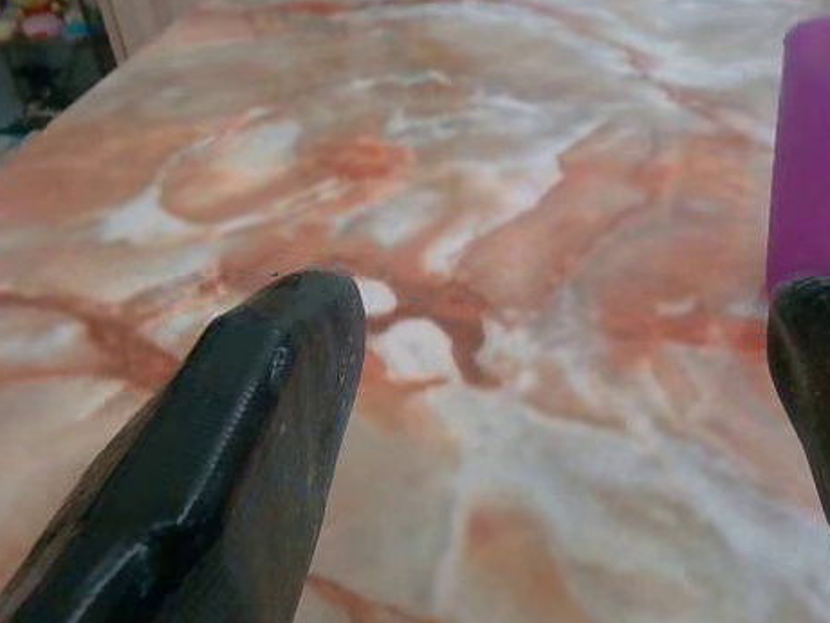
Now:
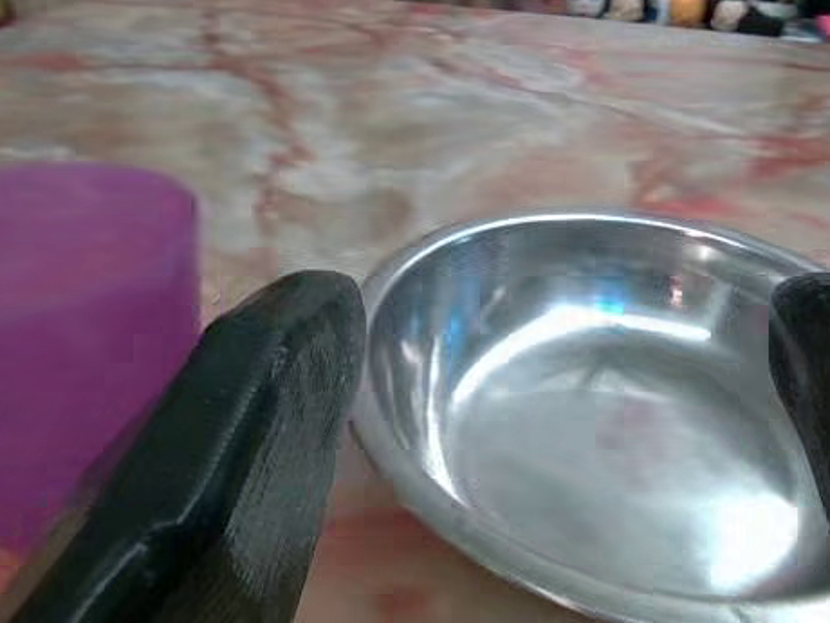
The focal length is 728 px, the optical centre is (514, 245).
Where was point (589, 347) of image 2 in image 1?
out of view
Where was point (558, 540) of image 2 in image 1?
out of view
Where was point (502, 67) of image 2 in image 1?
out of view
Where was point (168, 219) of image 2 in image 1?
out of view
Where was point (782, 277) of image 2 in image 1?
out of view
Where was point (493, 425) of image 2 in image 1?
out of view
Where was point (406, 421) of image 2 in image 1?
out of view
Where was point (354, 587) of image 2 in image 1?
out of view
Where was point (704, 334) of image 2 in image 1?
out of view
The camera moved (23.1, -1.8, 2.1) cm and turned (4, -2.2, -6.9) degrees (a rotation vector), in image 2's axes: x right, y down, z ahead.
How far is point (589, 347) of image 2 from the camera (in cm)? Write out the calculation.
Match in image 1: out of view, so can't triangulate
Estimated depth ≈ 26.2 cm
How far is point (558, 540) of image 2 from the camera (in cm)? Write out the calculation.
Match in image 1: out of view, so can't triangulate
Estimated depth ≈ 19.5 cm
